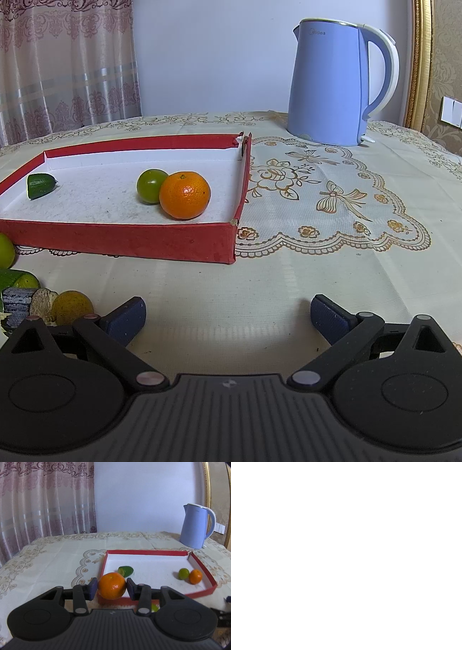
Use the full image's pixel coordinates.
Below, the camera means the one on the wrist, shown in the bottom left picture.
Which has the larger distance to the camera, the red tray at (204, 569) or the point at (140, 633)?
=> The red tray at (204, 569).
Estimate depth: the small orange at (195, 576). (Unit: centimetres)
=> Roughly 22.2 centimetres.
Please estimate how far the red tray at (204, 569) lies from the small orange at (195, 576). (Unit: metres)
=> Roughly 0.070 metres.
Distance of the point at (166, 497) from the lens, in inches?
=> Roughly 34.8 inches.
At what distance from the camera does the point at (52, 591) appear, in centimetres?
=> Roughly 8.4 centimetres.
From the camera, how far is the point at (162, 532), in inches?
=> Roughly 25.6 inches.
